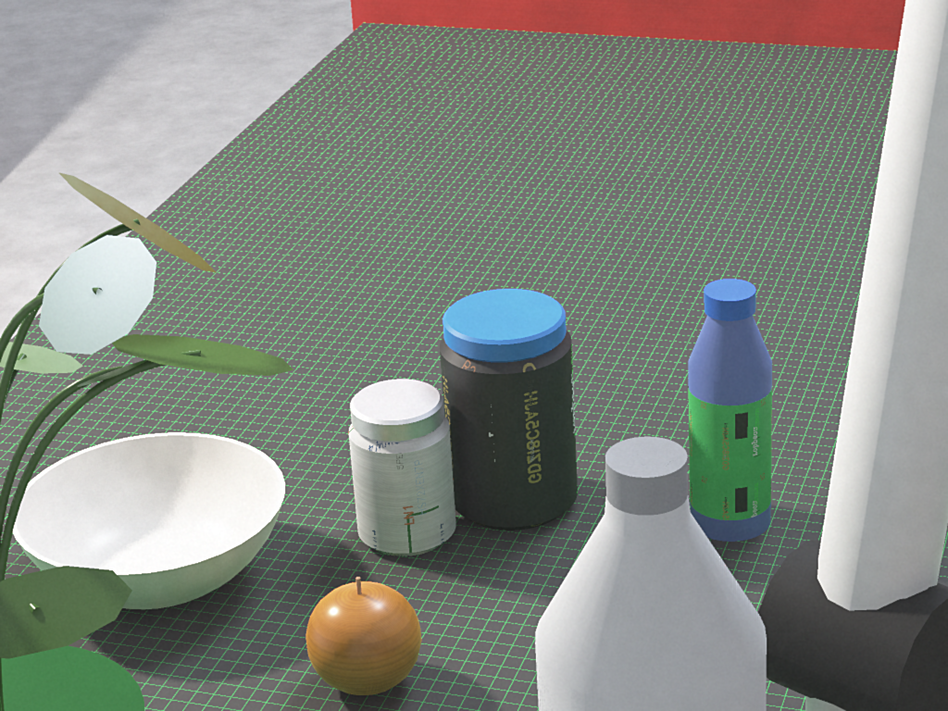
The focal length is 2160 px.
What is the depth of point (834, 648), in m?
0.996
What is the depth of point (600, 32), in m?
2.165
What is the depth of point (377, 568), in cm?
130.9
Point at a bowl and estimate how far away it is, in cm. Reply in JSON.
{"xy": [154, 513], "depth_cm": 135.8}
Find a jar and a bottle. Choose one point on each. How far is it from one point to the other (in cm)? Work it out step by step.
Jar: at (509, 408), depth ≈ 129.3 cm
Bottle: at (730, 417), depth ≈ 127.5 cm
Offset in the image plane ≈ 13.0 cm
Depth offset = 129.3 − 127.5 = 1.8 cm
Distance = √(offset in the image plane² + depth offset²) = √(13.0² + 1.8²) = 13.1 cm
